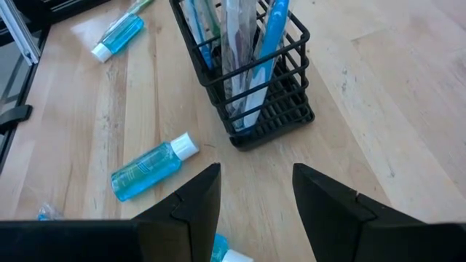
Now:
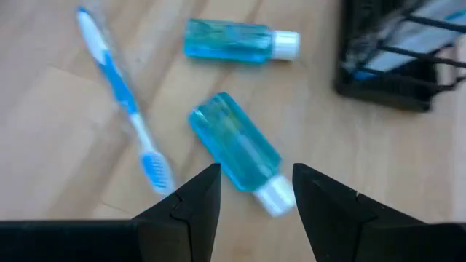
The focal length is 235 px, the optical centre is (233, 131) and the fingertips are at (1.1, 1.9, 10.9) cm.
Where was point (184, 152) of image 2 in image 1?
out of view
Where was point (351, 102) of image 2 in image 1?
[258, 151]
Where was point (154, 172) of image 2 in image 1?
out of view
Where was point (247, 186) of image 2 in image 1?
out of view
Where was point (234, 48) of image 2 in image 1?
[155, 171]
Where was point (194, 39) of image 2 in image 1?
[122, 188]
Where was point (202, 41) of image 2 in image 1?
[128, 185]
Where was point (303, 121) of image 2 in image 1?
[231, 190]
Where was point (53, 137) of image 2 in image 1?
out of view
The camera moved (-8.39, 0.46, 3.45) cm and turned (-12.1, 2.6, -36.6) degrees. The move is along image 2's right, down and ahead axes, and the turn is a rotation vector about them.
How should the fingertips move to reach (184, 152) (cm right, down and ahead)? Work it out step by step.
Same point in image 1: out of view, so can't triangulate
Depth ≈ 17.3 cm
Right of the camera = (x − centre x) × depth ÷ focal length = (184 − 233) × 17.3 ÷ 235 = -3.6 cm
Down from the camera = (y − centre y) × depth ÷ focal length = (152 − 131) × 17.3 ÷ 235 = 1.5 cm
From the fingertips = (right, down, depth) − fingertips = (-3.6, 1.5, 17.3) − (1.1, 1.9, 10.9) = (-4.7, -0.4, 6.4) cm
Would the fingertips close on that exact spot? no
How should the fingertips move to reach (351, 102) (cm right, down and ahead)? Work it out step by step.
Same point in image 1: (258, 151)
Lens distortion: small
Corrected for the turn = (258, 151) rotated by (12.1, -2.6, 36.6) degrees = (246, 112)
Disparity in x = 246 − 351 = -105 px
Pixels from centre = 246 − 233 = 13 px
Depth = (focal length × move right − pixels from centre × move ahead) ÷ disparity = (235 × (-8.39) − 13 × 3.45) ÷ (-105) = (-1971.65 − 44.85) ÷ (-105) = -2016.5 ÷ (-105) = 19.2 cm
Right of the camera = (x − centre x) × depth ÷ focal length = (351 − 233) × 19.2 ÷ 235 = 9.6 cm
Down from the camera = (y − centre y) × depth ÷ focal length = (102 − 131) × 19.2 ÷ 235 = -2.4 cm
From the fingertips = (right, down, depth) − fingertips = (9.6, -2.4, 19.2) − (1.1, 1.9, 10.9) = (8.5, -4.3, 8.3) cm
Would the fingertips close on that exact spot? no
